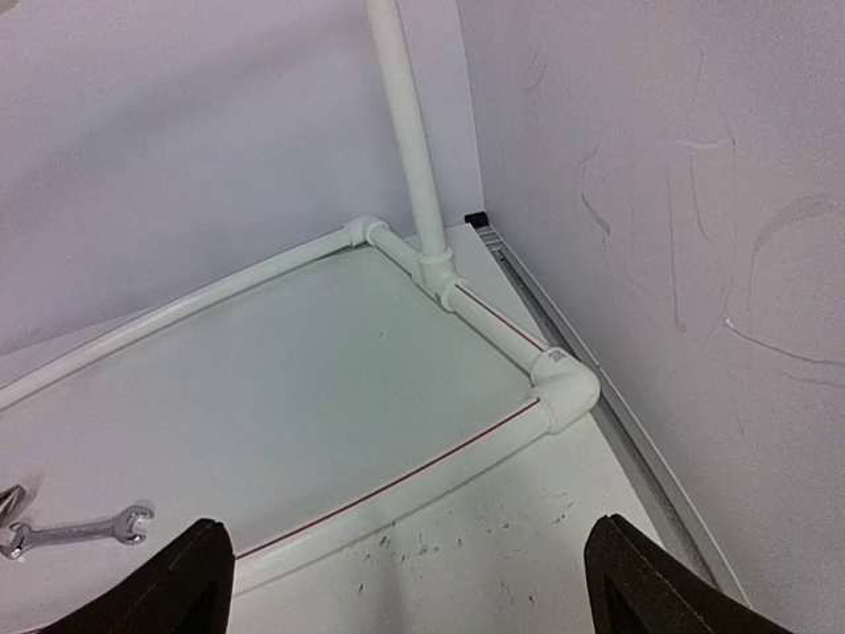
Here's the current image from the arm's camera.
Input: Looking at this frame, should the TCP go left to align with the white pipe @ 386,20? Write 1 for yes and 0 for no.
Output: 1
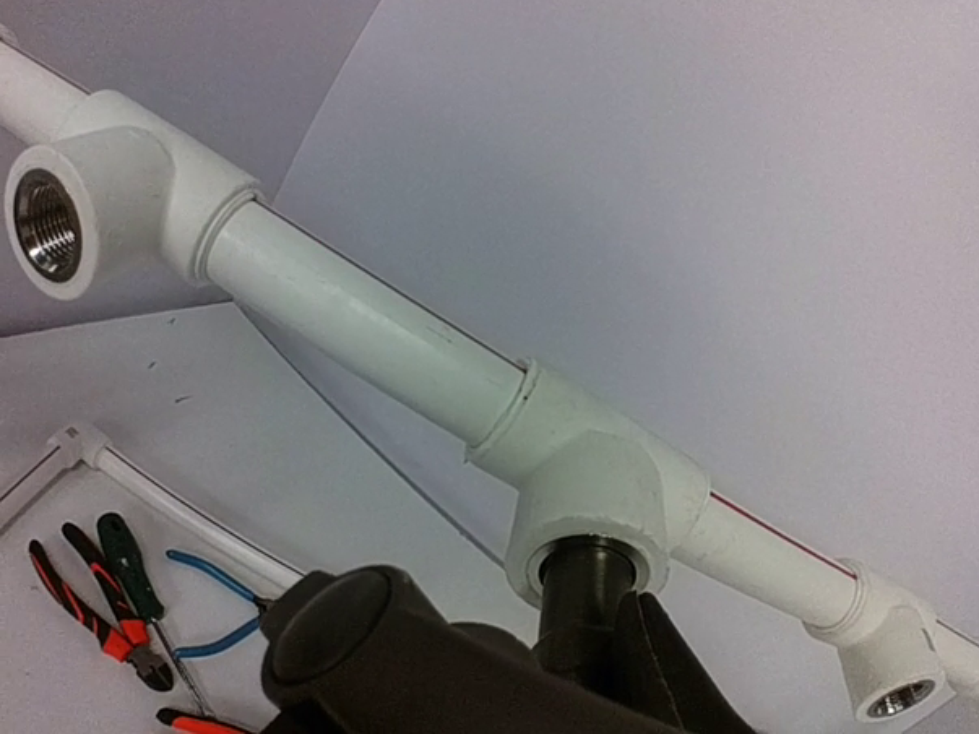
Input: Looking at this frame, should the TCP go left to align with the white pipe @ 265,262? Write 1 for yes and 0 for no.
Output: 1
